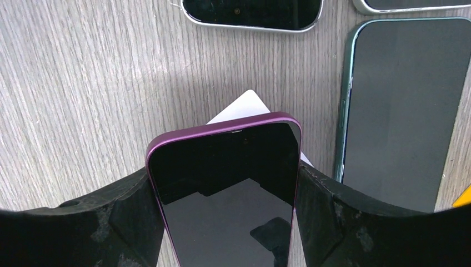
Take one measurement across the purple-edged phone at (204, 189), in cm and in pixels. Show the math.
True size ≈ 7.0 cm
Edges: (154, 189), (295, 189)
Size in the image = 295 - 154 = 141 px
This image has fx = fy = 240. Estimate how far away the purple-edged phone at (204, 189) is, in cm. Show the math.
Depth = focal length * true size / size in the image = 240 * 7.0 / 141 = 11.9 cm
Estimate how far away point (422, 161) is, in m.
0.156
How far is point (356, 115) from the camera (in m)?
0.144
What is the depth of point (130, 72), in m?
0.134
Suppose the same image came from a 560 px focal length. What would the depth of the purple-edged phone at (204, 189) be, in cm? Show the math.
Depth = focal length * true size / size in the image = 560 * 7.0 / 141 = 27.8 cm
